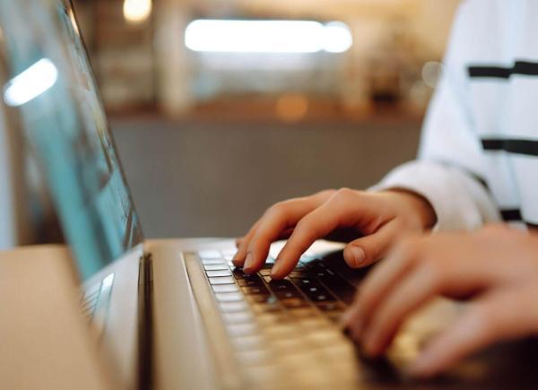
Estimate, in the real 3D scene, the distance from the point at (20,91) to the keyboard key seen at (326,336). 5.9 inches
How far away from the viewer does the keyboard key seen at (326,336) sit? 13.9 inches
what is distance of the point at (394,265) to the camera 13.5 inches
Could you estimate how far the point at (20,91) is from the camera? 12.4 inches
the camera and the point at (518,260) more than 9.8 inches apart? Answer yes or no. yes
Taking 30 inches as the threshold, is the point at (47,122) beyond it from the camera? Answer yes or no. no
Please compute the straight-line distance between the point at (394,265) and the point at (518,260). 2.0 inches
